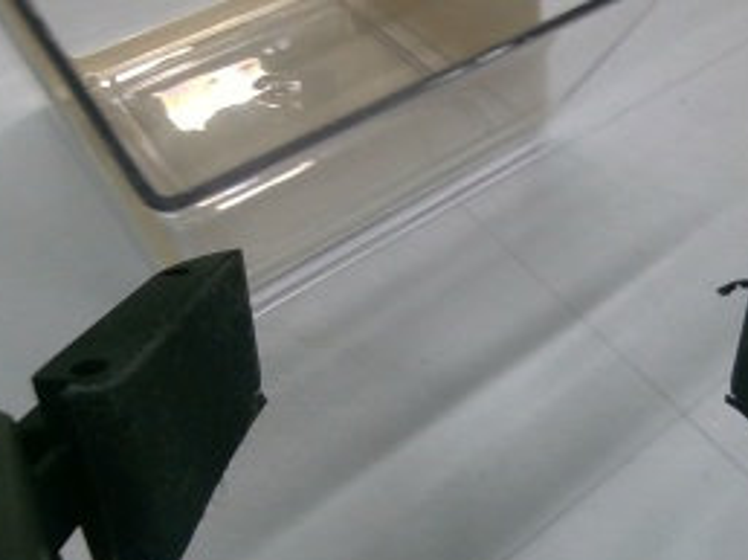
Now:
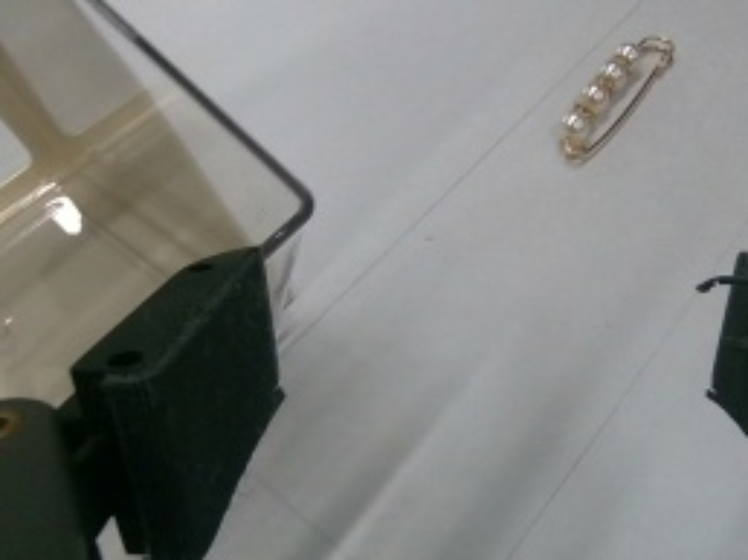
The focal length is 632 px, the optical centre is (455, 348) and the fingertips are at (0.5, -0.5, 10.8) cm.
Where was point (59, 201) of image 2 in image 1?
out of view
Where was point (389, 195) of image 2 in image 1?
[647, 59]
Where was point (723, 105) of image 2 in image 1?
out of view
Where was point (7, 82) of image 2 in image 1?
out of view
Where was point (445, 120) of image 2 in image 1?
[705, 9]
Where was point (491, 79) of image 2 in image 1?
out of view
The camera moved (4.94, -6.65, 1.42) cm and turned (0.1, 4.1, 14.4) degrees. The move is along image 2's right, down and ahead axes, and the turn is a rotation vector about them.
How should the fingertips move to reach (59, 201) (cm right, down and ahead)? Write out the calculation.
Match in image 1: out of view, so can't triangulate
Estimated depth ≈ 23.9 cm
Right of the camera = (x - centre x) × depth / focal length = (59 - 455) × 23.9 / 632 = -15.0 cm
Down from the camera = (y - centre y) × depth / focal length = (201 - 348) × 23.9 / 632 = -5.6 cm
From the fingertips = (right, down, depth) - fingertips = (-15.0, -5.6, 23.9) - (0.5, -0.5, 10.8) = (-15.5, -5.1, 13.1) cm
Would closing now pinch that exact spot? no
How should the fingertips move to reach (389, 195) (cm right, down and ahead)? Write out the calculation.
Match in image 1: (647, 59)
Lens distortion: small
With the camera's turn undone = (647, 59) rotated by (-0.1, -4.1, -14.4) degrees = (523, 32)
Shift in y = 32 - 195 = -163 px
Pixels from centre = 32 - 348 = -316 px
Depth = (focal length × move down - pixels from centre × move ahead) / shift = (632 × (-6.65) - (-316) × 1.42) / (-163) = (-4202.8 - (-448.72)) / (-163) = -3754.08 / (-163) = 23.0 cm
Right of the camera = (x - centre x) × depth / focal length = (389 - 455) × 23.0 / 632 = -2.4 cm
Down from the camera = (y - centre y) × depth / focal length = (195 - 348) × 23.0 / 632 = -5.6 cm
From the fingertips = (right, down, depth) - fingertips = (-2.4, -5.6, 23.0) - (0.5, -0.5, 10.8) = (-2.9, -5.1, 12.2) cm
Would closing now pinch that exact spot? no
